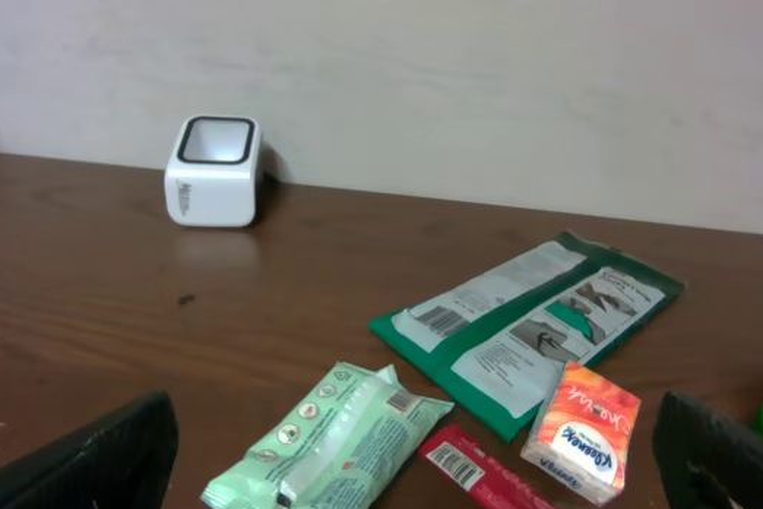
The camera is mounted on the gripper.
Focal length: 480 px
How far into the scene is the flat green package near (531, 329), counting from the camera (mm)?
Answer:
Close to 372mm.
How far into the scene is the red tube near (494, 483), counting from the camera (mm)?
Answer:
Close to 267mm.
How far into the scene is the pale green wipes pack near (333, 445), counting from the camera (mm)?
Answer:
Close to 262mm.
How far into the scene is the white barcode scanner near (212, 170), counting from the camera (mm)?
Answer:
Close to 479mm.
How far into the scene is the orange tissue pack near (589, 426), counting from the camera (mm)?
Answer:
Close to 272mm.
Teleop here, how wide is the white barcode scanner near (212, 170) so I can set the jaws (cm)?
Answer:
Something like 9.1cm.
